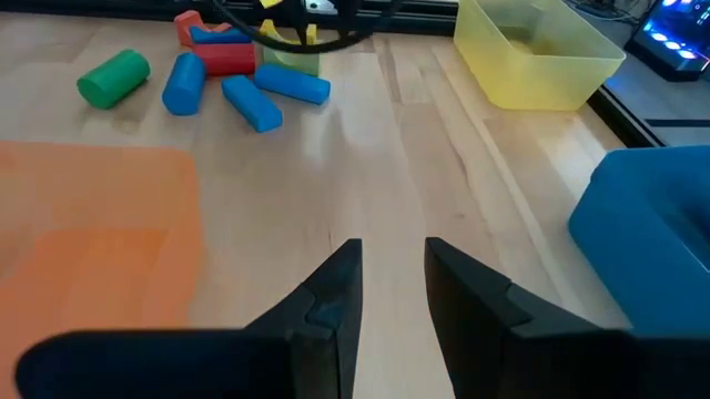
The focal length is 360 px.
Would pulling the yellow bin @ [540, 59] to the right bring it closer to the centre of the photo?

No

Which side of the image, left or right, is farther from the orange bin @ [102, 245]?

Right

